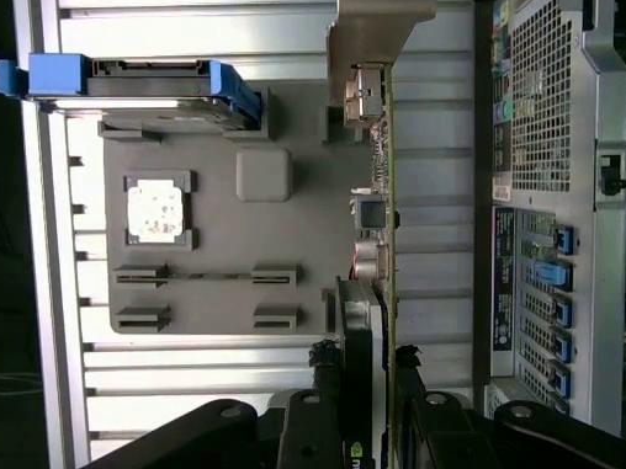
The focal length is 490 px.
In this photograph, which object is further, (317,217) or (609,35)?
(317,217)

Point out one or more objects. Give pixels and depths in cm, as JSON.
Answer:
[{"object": "grey holder tray", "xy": [302, 275], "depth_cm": 40.7}, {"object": "gpu", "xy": [370, 225], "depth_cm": 15.4}]

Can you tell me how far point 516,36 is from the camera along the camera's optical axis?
0.320m

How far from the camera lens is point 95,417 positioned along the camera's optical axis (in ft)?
1.442

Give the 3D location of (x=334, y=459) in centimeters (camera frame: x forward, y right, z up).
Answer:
(8.4, 0.4, -3.9)

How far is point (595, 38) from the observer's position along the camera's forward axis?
235mm

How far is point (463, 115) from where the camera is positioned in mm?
388

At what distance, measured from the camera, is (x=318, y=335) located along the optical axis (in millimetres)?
417

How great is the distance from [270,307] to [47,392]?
21.3 centimetres

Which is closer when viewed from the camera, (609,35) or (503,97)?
(609,35)

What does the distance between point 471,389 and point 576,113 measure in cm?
25.8

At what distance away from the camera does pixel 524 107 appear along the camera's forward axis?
0.312 metres

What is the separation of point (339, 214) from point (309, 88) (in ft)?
0.347

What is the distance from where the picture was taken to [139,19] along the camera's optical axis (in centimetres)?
39.5

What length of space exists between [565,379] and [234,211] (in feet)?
0.876

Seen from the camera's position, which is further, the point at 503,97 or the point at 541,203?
the point at 503,97

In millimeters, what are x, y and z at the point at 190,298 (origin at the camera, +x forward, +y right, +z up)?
(412, -102, -53)

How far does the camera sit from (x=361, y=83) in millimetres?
145
